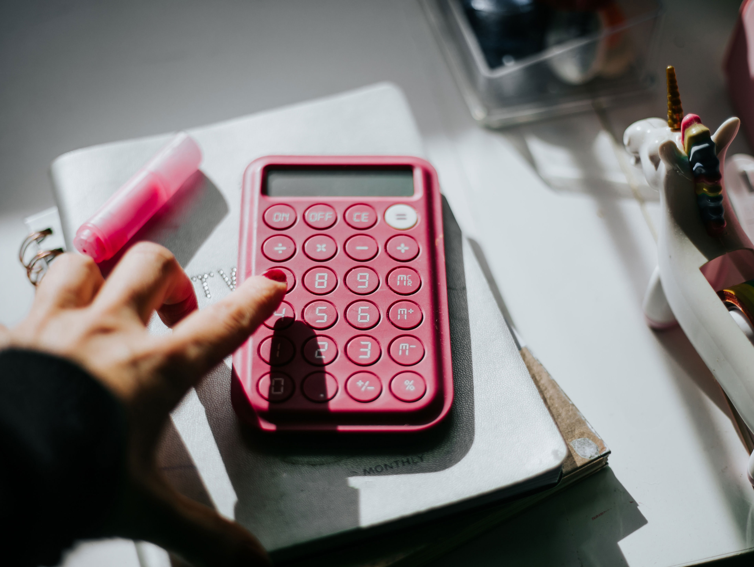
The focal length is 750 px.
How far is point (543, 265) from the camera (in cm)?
36.5
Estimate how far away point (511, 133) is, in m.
0.406
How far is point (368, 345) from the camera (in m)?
0.289
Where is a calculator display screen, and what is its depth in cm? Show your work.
Location: (340, 182)
Edge pixels: (264, 184), (412, 182)
Apparent size = √((412 - 264)² + (184 - 182)²) = 148 px
Physical size ≈ 6.4 cm
Distance = focal length × physical size / apparent size = 750 × 6.4 / 148 = 32.4 cm
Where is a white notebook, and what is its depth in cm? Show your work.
Location: (326, 464)
Edge pixels: (168, 136), (447, 510)
Apparent size = √((447 - 168)² + (510 - 136)²) = 467 px
Physical size ≈ 17.6 cm
Distance = focal length × physical size / apparent size = 750 × 17.6 / 467 = 28.3 cm
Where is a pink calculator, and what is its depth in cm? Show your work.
Location: (344, 296)
Edge pixels: (340, 158), (349, 430)
Apparent size = √((349 - 340)² + (430 - 158)²) = 272 px
Physical size ≈ 10.8 cm
Distance = focal length × physical size / apparent size = 750 × 10.8 / 272 = 29.8 cm
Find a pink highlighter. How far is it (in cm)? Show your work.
Location: (138, 198)
Edge pixels: (82, 253), (195, 142)
Apparent size = √((195 - 82)² + (253 - 142)²) = 158 px
Physical size ≈ 6.7 cm
Distance = focal length × physical size / apparent size = 750 × 6.7 / 158 = 31.8 cm
